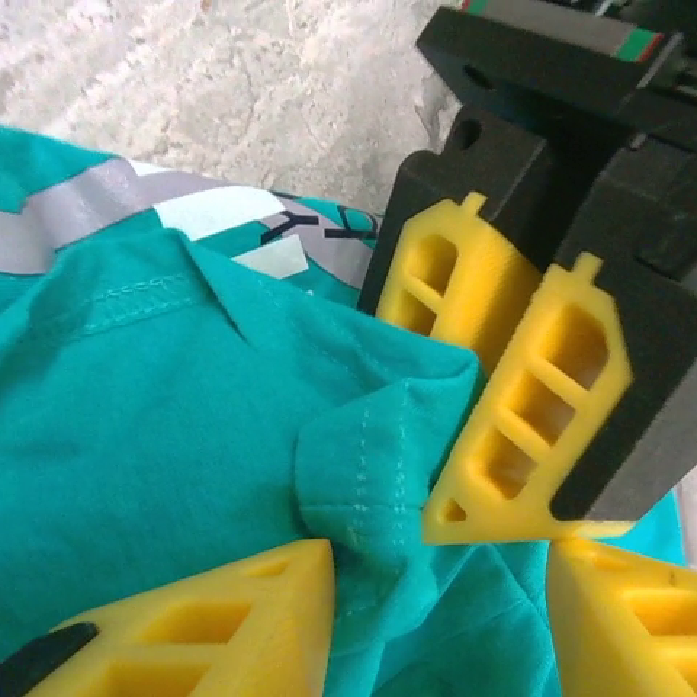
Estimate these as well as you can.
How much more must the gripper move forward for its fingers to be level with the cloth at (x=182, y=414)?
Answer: ~2.4 cm
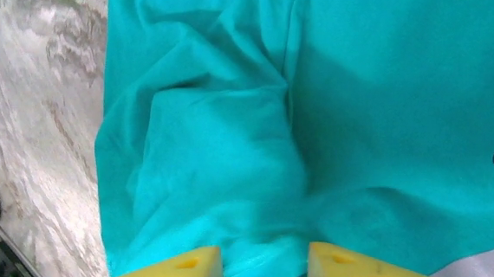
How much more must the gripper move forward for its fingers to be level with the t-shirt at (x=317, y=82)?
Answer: ~9.1 cm
